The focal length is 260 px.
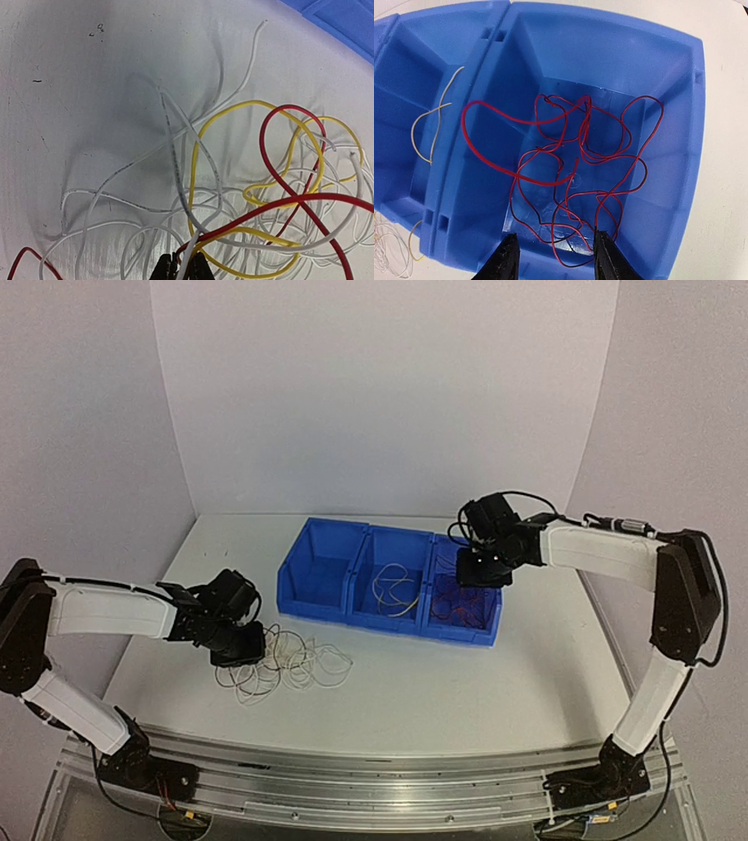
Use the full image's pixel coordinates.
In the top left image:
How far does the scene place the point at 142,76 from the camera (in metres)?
0.121

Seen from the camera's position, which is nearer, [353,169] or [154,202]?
[154,202]

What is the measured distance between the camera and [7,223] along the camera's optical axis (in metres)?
0.107

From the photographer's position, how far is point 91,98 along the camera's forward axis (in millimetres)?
115

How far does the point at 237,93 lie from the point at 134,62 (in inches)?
2.22

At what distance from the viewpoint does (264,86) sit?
0.452ft

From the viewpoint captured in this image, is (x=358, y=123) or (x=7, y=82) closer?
(x=7, y=82)

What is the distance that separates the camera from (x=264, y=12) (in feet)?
0.443

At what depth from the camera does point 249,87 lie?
13.6cm

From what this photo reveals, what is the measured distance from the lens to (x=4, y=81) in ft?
0.336

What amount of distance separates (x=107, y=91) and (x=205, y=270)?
0.292ft

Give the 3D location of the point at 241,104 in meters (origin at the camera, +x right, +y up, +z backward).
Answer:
(0.029, 0.019, -0.135)

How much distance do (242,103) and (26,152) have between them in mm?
114

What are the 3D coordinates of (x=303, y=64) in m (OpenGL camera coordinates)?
(0.074, 0.047, -0.144)

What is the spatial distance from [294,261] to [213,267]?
0.194 feet

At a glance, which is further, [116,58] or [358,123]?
[358,123]

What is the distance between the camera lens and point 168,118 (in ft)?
0.411
